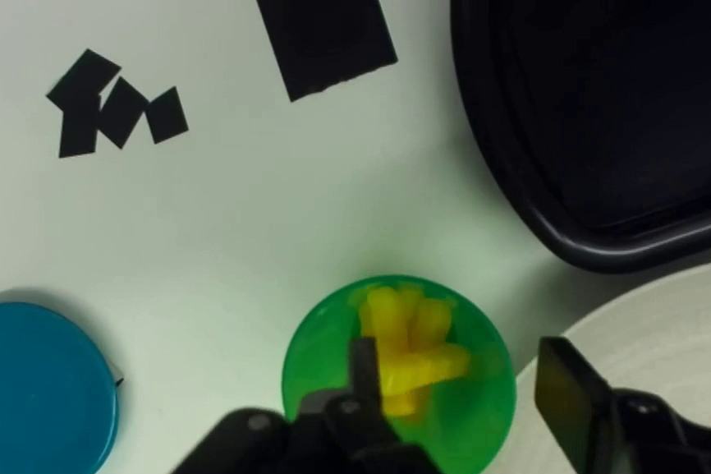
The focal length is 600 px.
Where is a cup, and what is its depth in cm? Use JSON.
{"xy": [451, 407], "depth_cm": 20.9}
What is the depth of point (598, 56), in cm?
24.7
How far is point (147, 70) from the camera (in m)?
0.276
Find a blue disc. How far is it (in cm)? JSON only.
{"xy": [27, 398], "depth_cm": 30.3}
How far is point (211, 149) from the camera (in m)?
0.277
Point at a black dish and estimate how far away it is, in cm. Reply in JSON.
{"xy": [661, 122], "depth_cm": 24.8}
